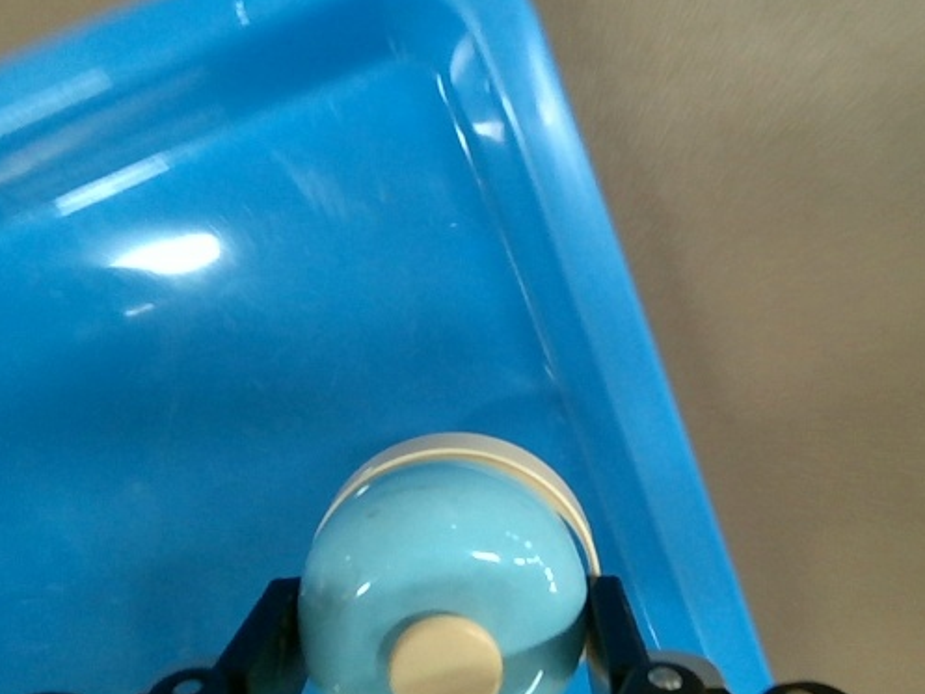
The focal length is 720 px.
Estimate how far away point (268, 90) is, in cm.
17.3
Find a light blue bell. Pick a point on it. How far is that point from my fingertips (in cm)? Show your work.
Where the fingertips would meet: at (444, 607), depth ≈ 16.4 cm
Light blue bell: at (469, 547), depth ≈ 12.8 cm
Ahead = object depth - fingertip depth = 12.8 - 16.4 = -3.6 cm
Right of the fingertips ≈ 0.7 cm
Down from the fingertips ≈ -2.4 cm
Straight-line distance = √(ahead² + right² + down²) = √((-3.6)² + 0.7² + (-2.4)²) = 4.4 cm
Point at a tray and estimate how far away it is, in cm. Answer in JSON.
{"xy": [172, 361], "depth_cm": 20.0}
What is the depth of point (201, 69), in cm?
15.8
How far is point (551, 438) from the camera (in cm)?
20.1
